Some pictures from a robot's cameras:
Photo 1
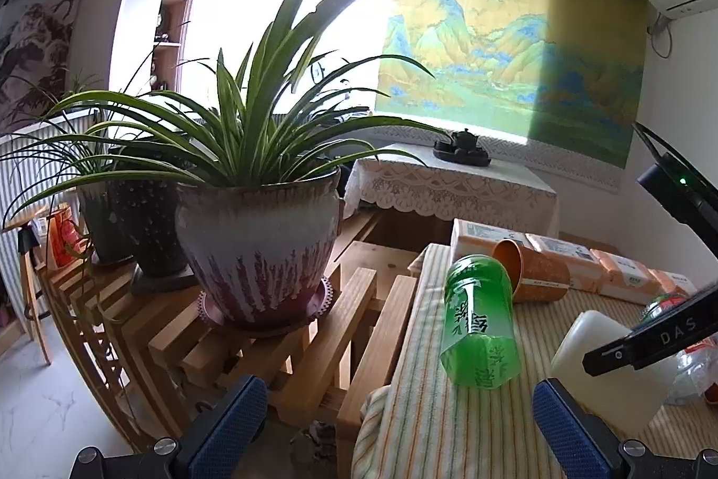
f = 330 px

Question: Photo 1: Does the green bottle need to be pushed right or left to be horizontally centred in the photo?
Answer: Left.

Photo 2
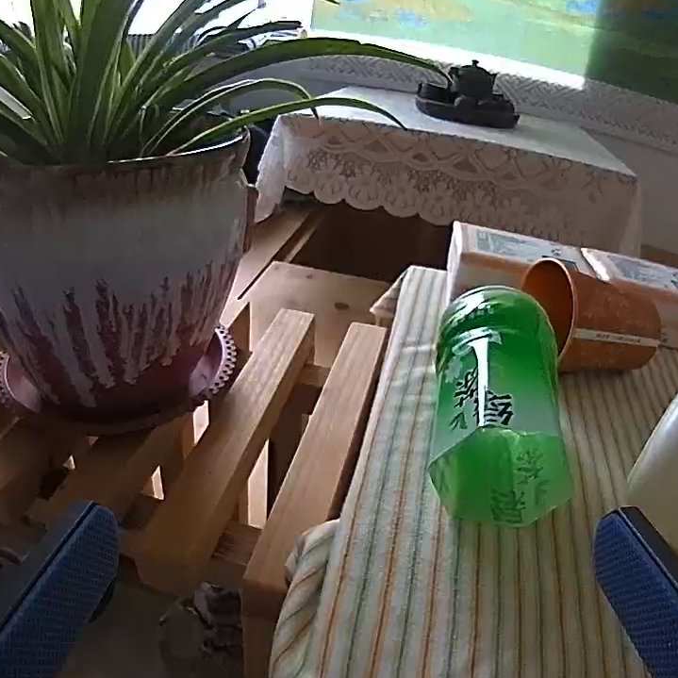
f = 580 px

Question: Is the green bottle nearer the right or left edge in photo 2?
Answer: Right.

